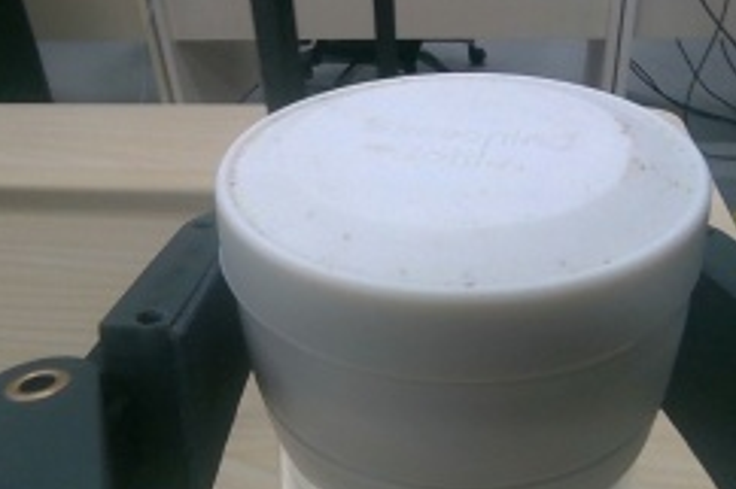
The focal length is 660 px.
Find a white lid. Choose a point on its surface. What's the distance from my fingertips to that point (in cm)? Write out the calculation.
Where the fingertips would meet: at (434, 242), depth ≈ 11.2 cm
White lid: at (469, 183), depth ≈ 6.7 cm
Ahead = object depth - fingertip depth = 6.7 - 11.2 = -4.5 cm
Right of the fingertips ≈ 0.0 cm
Down from the fingertips ≈ -0.9 cm
Distance = sqrt(ahead^2 + right^2 + down^2) = sqrt((-4.5)^2 + 0.0^2 + (-0.9)^2) = 4.6 cm
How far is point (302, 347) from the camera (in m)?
0.062
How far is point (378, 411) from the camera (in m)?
0.061
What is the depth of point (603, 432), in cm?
6.6
